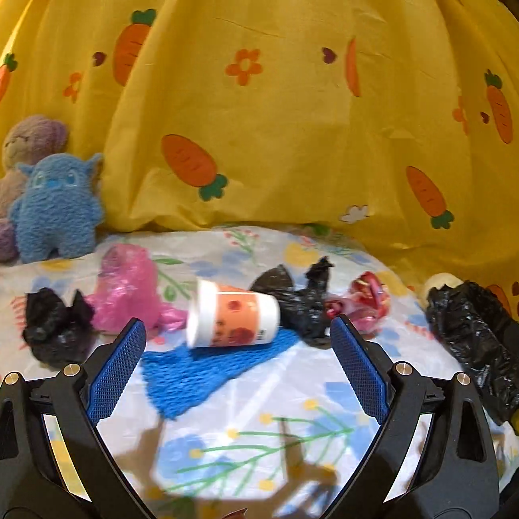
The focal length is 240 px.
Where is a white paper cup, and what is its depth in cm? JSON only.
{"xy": [224, 316], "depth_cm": 21.0}
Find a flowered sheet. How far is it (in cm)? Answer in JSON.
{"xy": [282, 436], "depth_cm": 15.8}
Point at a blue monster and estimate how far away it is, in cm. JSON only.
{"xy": [58, 213], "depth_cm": 32.8}
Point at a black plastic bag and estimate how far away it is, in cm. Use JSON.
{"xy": [302, 307], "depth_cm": 26.2}
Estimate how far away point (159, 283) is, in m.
0.343
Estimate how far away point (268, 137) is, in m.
0.398
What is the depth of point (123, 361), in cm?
8.6
